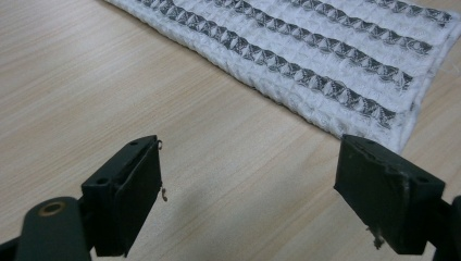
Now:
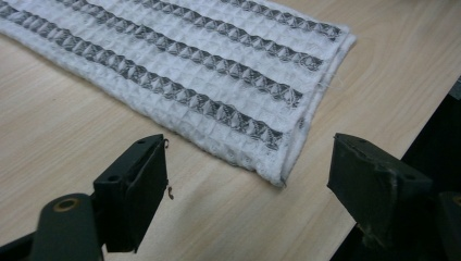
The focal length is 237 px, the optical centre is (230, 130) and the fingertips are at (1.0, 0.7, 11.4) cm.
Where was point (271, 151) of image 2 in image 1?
[384, 129]
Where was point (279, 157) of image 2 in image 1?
[395, 135]
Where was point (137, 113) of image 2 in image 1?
[240, 82]
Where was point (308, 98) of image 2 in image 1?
[420, 81]
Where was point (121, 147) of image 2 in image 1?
[225, 112]
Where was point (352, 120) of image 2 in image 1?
out of view
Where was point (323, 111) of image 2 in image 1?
[432, 96]
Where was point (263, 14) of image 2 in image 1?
out of view
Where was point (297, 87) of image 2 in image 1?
[405, 70]
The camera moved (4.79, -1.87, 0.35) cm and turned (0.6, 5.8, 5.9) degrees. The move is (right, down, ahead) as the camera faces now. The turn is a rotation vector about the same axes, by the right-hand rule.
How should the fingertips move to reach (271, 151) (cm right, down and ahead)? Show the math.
In image 1: (384, 129)
Lens distortion: small
Without the rotation = (384, 129) rotated by (-0.6, -5.8, -5.9) degrees = (351, 118)
Parallax in x = 351 − 271 = 80 px
Pixels from centre = 351 − 230 = 121 px
Depth = (focal length × move right − pixels from centre × move ahead) / parallax = (237 × 4.79 − 121 × 0.35) / 80 = (1135.23 − 42.35) / 80 = 1092.88 / 80 = 13.7 cm
Right of the camera = (x − centre x) × depth / focal length = (271 − 230) × 13.7 / 237 = 2.4 cm
Down from the camera = (y − centre y) × depth / focal length = (151 − 130) × 13.7 / 237 = 1.2 cm
From the fingertips = (right, down, depth) − fingertips = (2.4, 1.2, 13.7) − (1.0, 0.7, 11.4) = (1.4, 0.5, 2.3) cm
Between the fingers? no
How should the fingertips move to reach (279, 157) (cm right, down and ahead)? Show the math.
In image 1: (395, 135)
Lens distortion: small
Without the rotation = (395, 135) rotated by (-0.6, -5.8, -5.9) degrees = (361, 122)
Parallax in x = 361 − 279 = 82 px
Pixels from centre = 361 − 230 = 131 px
Depth = (focal length × move right − pixels from centre × move ahead) / parallax = (237 × 4.79 − 131 × 0.35) / 82 = (1135.23 − 45.85) / 82 = 1089.38 / 82 = 13.3 cm
Right of the camera = (x − centre x) × depth / focal length = (279 − 230) × 13.3 / 237 = 2.7 cm
Down from the camera = (y − centre y) × depth / focal length = (157 − 130) × 13.3 / 237 = 1.5 cm
From the fingertips = (right, down, depth) − fingertips = (2.7, 1.5, 13.3) − (1.0, 0.7, 11.4) = (1.7, 0.8, 1.9) cm
Between the fingers? no
